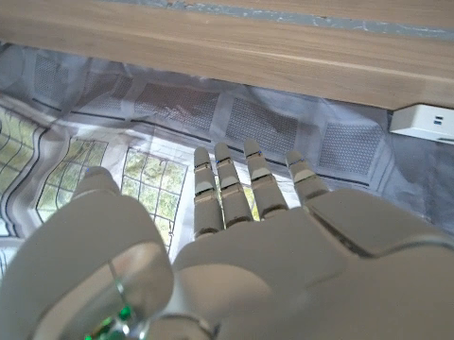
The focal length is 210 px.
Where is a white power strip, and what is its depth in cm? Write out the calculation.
Location: (444, 126)
Opposite edges: (442, 141), (448, 109)
Apparent span = √((448 - 442)² + (141 - 109)²) = 33 px
Real span ≈ 6.6 cm
Distance = focal length · real span / apparent span = 210 · 6.6 / 33 = 42.0 cm
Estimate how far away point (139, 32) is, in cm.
38.6
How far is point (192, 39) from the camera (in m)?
0.365
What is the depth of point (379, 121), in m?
0.468
